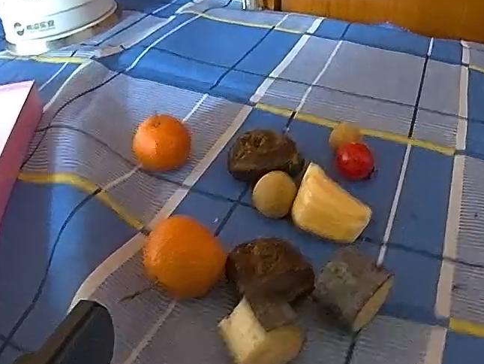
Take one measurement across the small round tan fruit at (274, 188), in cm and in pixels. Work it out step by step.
True span ≈ 2.9 cm
Opposite edges: (266, 217), (280, 171)
Span in the image = √((280 − 266)² + (217 − 171)²) = 48 px
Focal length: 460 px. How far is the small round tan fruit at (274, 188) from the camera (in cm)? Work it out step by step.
Distance = focal length × true span / span in the image = 460 × 2.9 / 48 = 27.8 cm
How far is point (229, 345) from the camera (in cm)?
19.5
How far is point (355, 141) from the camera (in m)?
0.322
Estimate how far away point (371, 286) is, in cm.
20.7
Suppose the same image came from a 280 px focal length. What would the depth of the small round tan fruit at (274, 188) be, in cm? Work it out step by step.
Distance = focal length × true span / span in the image = 280 × 2.9 / 48 = 16.9 cm
